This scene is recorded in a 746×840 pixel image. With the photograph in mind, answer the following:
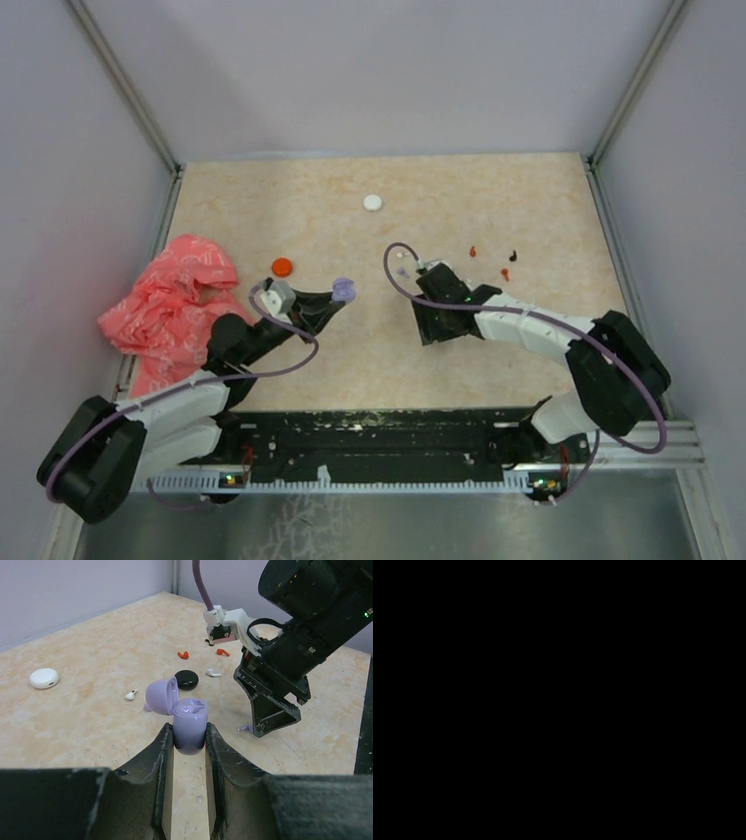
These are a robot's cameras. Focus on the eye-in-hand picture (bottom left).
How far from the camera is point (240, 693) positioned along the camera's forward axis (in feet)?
1.468

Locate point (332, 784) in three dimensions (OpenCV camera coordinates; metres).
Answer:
(0.022, 0.013, 0.034)

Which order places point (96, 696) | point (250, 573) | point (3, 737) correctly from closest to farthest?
1. point (3, 737)
2. point (96, 696)
3. point (250, 573)

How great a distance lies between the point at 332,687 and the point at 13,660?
68.5 centimetres

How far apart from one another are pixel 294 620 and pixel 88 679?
1.240 feet

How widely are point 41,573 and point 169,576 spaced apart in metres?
0.470

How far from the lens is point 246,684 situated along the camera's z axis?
28.8 centimetres

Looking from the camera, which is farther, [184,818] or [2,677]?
[2,677]

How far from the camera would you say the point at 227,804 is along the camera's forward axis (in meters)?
0.067

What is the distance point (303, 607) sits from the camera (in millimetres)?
213

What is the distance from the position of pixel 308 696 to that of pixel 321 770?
128mm

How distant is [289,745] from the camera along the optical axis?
362mm

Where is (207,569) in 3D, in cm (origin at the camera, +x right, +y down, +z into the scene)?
(6.4, -45.6, 78.8)

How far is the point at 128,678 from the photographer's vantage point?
1.509 feet

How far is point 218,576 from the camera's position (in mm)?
778

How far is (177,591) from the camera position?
897 millimetres

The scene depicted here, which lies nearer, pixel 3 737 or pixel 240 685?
pixel 240 685

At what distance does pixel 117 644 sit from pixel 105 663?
0.274ft

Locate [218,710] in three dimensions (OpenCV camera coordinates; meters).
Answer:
(0.051, 0.019, 0.408)

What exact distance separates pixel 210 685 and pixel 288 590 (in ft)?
0.900

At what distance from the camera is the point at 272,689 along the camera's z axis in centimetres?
28.2

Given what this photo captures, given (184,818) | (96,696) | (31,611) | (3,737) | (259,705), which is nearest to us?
(184,818)

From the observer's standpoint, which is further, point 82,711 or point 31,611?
point 31,611
